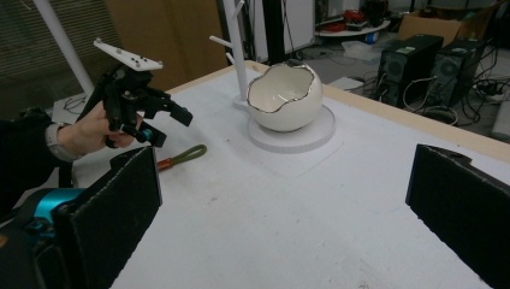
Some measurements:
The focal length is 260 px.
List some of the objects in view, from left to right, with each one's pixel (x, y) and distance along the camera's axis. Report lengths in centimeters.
1. cardboard box: [175, 33]; 171.2 cm
2. white ceramic bowl: [288, 96]; 50.1 cm
3. round white tray: [320, 130]; 45.7 cm
4. black computer tower: [404, 68]; 146.6 cm
5. cardboard box: [448, 23]; 197.4 cm
6. black computer tower: [456, 64]; 140.1 cm

